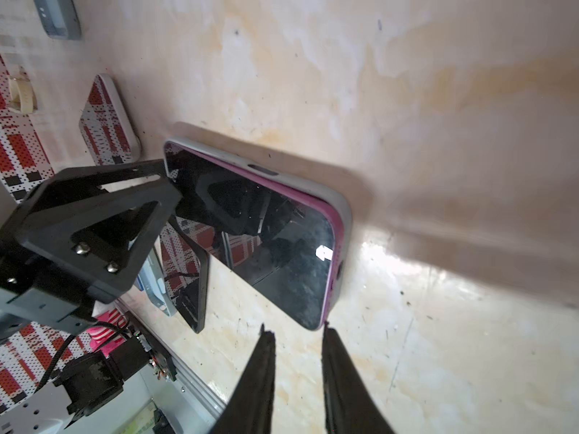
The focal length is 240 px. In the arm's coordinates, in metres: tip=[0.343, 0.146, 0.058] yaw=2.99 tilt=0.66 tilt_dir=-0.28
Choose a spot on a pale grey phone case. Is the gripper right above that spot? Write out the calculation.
Pale grey phone case: at (345, 218)
Where the gripper would land: (338, 297)
Offset right in the image: about -0.001 m
Offset up in the image: about 0.038 m
Image right, in the arm's axes = (cos(yaw), sin(yaw)) = (cos(2.99), sin(2.99)) = (-0.989, 0.151)
Image up, in the arm's axes = (-sin(yaw), cos(yaw)) = (-0.151, -0.989)
Move = offset right * image right + offset up * image up = -0.001 * (-0.989, 0.151) + 0.038 * (-0.151, -0.989) = (-0.005, -0.038) m
Target = tip + move = (0.343, 0.146) + (-0.005, -0.038) = (0.338, 0.108) m
Distance to move = sqrt((-0.005)^2 + (-0.038)^2) = 0.038 m
Lined up (within 0.02 m)? 0.038 >= 0.02, so no
